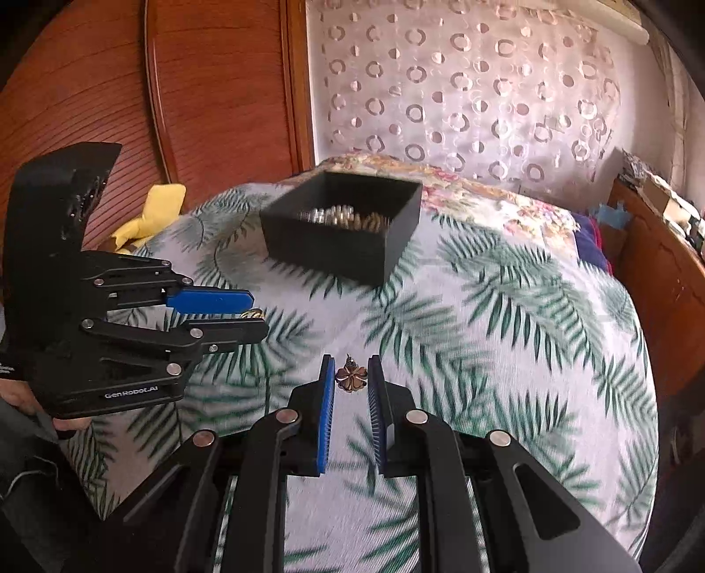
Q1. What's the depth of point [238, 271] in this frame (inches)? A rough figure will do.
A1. 10

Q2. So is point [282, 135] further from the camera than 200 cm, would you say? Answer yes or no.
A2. No.

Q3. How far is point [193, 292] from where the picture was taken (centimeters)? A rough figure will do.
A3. 15

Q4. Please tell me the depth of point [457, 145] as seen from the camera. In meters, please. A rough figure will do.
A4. 1.66

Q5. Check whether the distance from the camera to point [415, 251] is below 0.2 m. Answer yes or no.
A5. No.

